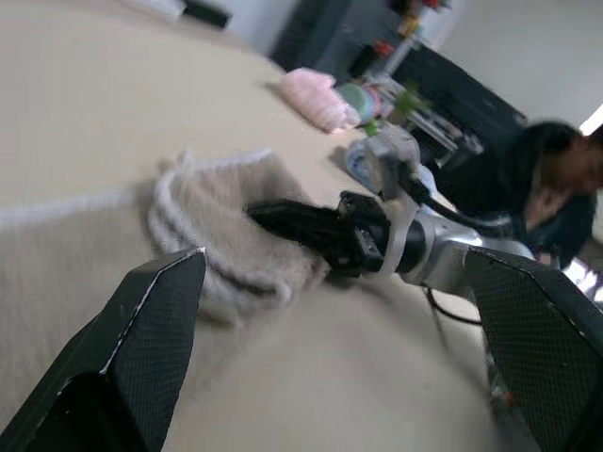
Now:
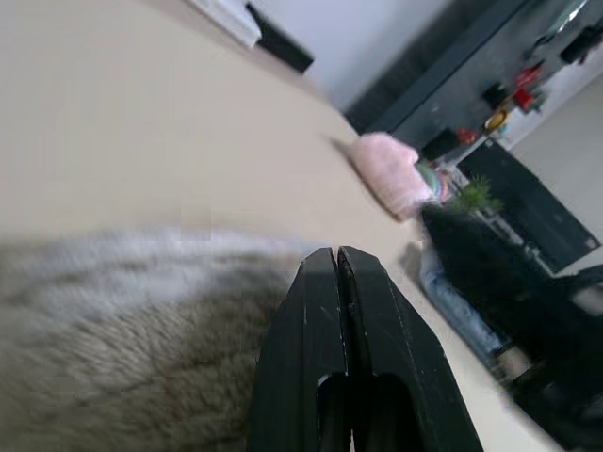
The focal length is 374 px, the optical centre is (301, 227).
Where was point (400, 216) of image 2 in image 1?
[327, 128]
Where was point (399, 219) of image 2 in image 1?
[327, 131]
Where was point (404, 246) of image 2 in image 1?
[333, 148]
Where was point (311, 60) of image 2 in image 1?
[229, 15]
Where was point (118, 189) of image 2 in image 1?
[156, 139]
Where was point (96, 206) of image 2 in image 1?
[153, 148]
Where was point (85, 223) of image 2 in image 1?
[154, 154]
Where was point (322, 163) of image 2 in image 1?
[259, 103]
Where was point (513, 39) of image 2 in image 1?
out of view
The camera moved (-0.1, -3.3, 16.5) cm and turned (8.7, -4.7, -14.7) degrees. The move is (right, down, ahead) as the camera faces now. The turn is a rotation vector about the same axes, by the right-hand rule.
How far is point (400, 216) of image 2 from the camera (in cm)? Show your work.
Match in image 1: (327, 128)
Lens distortion: small
Without the rotation = (327, 128) rotated by (-8.7, 4.7, 14.7) degrees = (374, 199)
Parallax in x = 374 - 400 = -26 px
Pixels from centre = 374 - 301 = 73 px
Depth = (focal length * move right - pixels from centre * move ahead) / parallax = (374 * (-0.1) - 73 * 16.5) / (-26) = (-37.4 - 1204.5) / (-26) = -1241.9 / (-26) = 47.8 cm
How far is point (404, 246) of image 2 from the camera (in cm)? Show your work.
Match in image 1: (333, 148)
Lens distortion: small
Without the rotation = (333, 148) rotated by (-8.7, 4.7, 14.7) degrees = (375, 219)
Parallax in x = 375 - 404 = -29 px
Pixels from centre = 375 - 301 = 74 px
Depth = (focal length * move right - pixels from centre * move ahead) / parallax = (374 * (-0.1) - 74 * 16.5) / (-29) = (-37.4 - 1221) / (-29) = -1258.4 / (-29) = 43.4 cm
